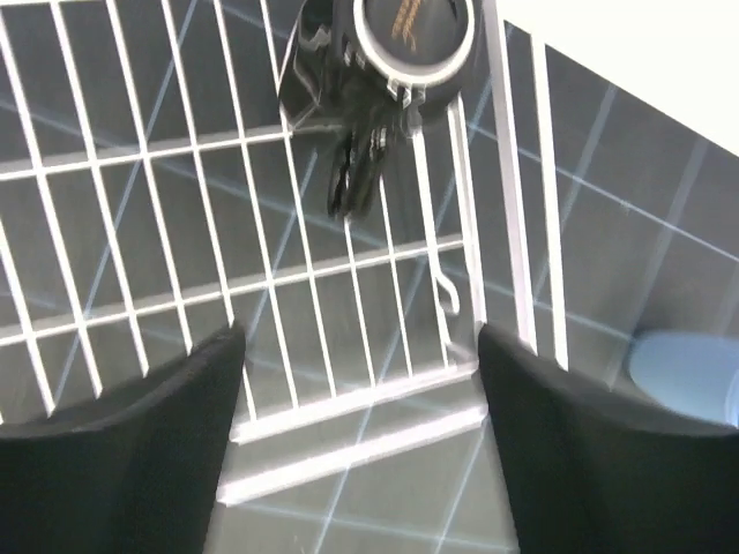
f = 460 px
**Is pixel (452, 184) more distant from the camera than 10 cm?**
yes

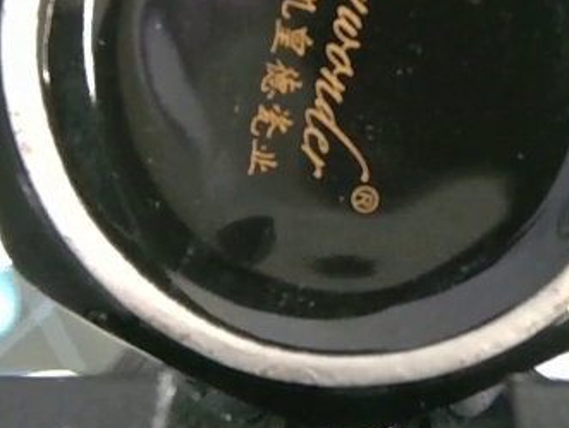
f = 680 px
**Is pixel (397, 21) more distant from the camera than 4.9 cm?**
yes

